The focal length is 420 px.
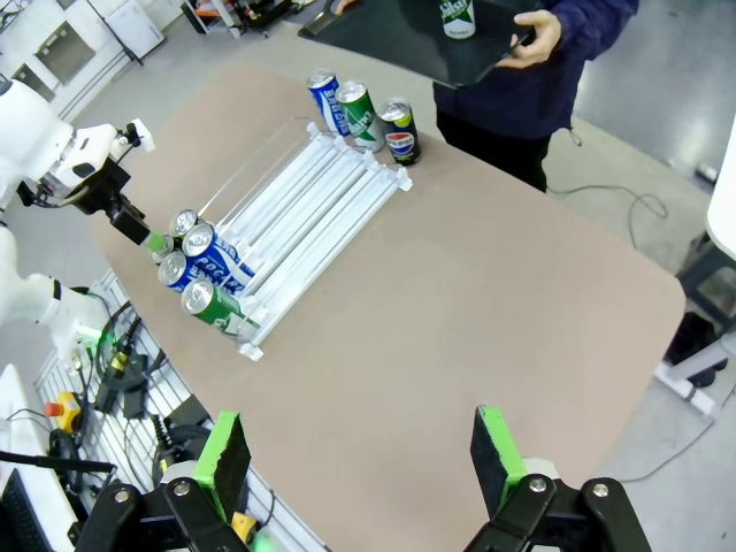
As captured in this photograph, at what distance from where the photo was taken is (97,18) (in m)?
2.63

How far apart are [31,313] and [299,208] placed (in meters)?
0.67

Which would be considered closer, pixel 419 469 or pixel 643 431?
pixel 419 469

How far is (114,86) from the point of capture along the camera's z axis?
3.03m

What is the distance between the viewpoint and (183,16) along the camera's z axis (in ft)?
10.59

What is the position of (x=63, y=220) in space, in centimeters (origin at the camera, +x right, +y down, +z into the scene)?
(-222.6, -48.8, 246.3)

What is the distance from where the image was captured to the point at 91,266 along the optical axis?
2155 millimetres

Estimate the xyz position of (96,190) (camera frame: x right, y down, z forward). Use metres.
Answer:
(-0.360, -0.128, 0.461)

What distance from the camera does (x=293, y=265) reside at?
666mm

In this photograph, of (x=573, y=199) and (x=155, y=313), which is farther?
(x=573, y=199)

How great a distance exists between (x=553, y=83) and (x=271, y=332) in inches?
25.87

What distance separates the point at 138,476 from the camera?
0.75 m

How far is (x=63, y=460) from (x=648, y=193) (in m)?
2.08

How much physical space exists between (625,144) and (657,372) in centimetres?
101.8

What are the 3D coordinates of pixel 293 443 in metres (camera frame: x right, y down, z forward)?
(-0.105, 0.221, 0.558)

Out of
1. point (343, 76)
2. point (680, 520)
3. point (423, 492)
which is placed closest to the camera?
point (423, 492)

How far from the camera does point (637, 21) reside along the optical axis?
1.85 metres

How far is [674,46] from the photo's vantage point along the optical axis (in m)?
1.71

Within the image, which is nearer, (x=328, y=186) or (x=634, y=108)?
(x=328, y=186)

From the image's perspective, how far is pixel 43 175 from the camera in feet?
1.30

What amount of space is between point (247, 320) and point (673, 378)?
4.511ft

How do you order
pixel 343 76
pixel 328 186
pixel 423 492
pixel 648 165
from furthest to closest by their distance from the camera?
1. pixel 343 76
2. pixel 648 165
3. pixel 328 186
4. pixel 423 492

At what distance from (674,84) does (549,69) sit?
5.899 ft
